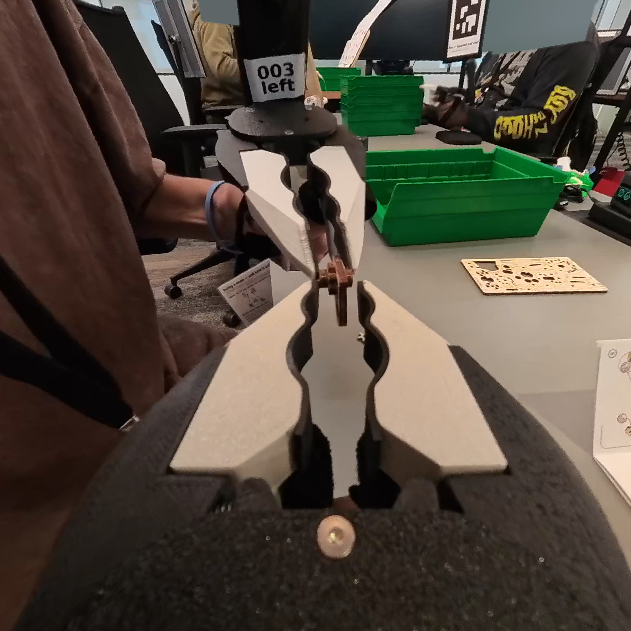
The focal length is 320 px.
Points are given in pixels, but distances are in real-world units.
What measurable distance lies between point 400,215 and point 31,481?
467mm

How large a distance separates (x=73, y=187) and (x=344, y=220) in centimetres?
18.6

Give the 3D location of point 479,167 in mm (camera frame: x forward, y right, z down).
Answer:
(628, 340, -304)

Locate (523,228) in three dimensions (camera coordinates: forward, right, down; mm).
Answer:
(508, 353, -148)

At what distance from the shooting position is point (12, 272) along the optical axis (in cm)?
17.9

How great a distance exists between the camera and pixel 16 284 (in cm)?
17.9

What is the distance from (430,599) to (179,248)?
214.6 centimetres

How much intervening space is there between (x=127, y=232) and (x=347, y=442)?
237mm

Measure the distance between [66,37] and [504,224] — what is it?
552 mm

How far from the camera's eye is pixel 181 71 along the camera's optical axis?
1663 mm

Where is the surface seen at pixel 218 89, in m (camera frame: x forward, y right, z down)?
(1.752, -0.495, -1.201)

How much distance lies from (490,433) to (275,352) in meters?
0.058

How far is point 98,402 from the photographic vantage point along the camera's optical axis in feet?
0.707

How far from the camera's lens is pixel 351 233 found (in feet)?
0.530

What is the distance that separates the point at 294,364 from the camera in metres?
0.095

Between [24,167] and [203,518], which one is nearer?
[203,518]

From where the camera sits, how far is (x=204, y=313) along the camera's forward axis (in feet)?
4.798

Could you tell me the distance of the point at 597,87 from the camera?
1054mm

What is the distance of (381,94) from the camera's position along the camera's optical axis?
3.588 feet

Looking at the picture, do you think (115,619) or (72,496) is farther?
(72,496)
